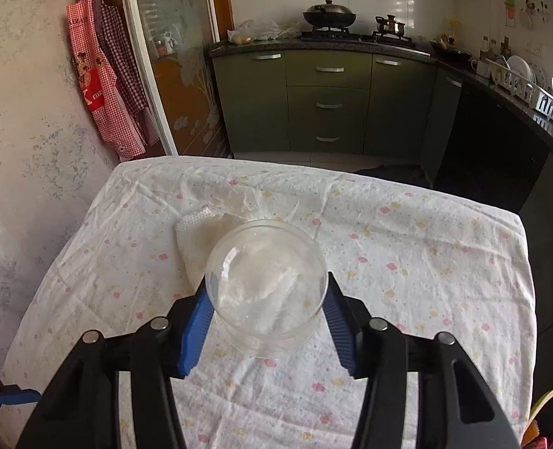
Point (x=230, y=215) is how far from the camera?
Somewhere near 10.1 in.

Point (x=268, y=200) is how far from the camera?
Somewhere near 10.1 in.

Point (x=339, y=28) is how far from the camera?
Somewhere near 40.9 in.

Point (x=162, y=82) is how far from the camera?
Somewhere near 29.7 in.

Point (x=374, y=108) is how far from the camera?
Somewhere near 45.6 in.

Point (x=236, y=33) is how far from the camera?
Somewhere near 44.2 in.

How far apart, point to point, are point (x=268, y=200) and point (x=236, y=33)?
roughly 57.4 in

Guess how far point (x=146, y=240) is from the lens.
It's roughly 9.8 in from the lens.

